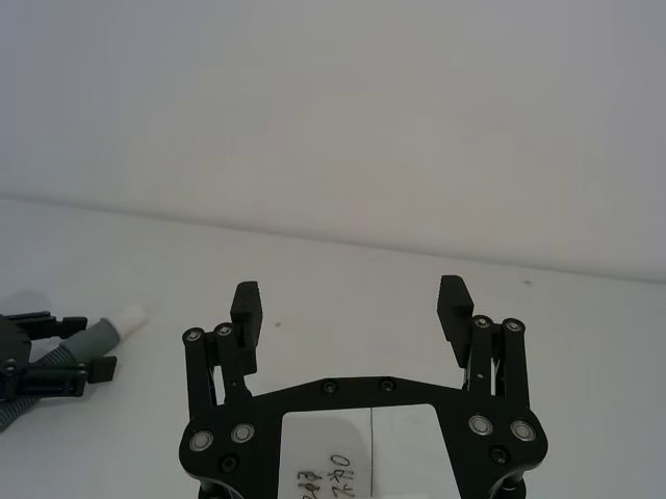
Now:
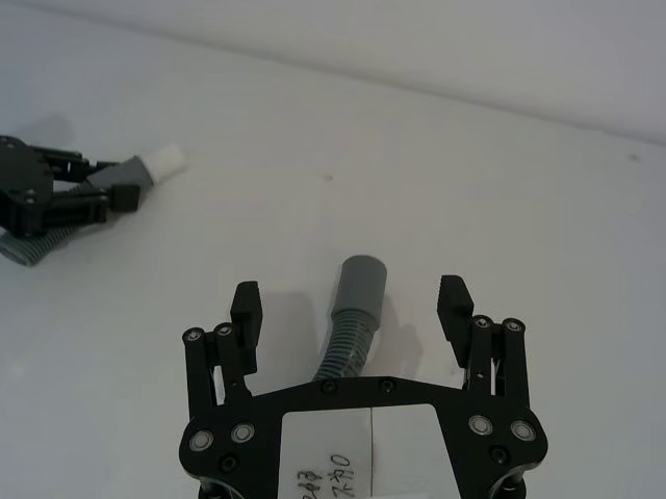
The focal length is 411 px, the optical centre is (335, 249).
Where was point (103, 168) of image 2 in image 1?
[75, 333]
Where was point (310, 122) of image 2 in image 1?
[261, 274]
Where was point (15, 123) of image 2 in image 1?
out of view
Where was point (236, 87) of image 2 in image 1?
[196, 249]
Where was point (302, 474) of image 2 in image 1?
on the gripper
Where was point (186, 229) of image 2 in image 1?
[149, 381]
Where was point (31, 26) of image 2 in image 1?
[15, 210]
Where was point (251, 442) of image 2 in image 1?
on the gripper
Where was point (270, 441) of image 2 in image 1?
on the gripper
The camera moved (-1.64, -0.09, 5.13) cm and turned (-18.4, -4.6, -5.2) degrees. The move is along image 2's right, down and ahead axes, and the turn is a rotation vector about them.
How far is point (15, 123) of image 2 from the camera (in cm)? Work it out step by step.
Match in image 1: out of view, so can't triangulate
Estimated depth ≈ 36.0 cm
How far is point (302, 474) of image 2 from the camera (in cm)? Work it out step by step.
Match in image 1: it moves with the camera, so can't triangulate
Estimated depth ≈ 9.5 cm
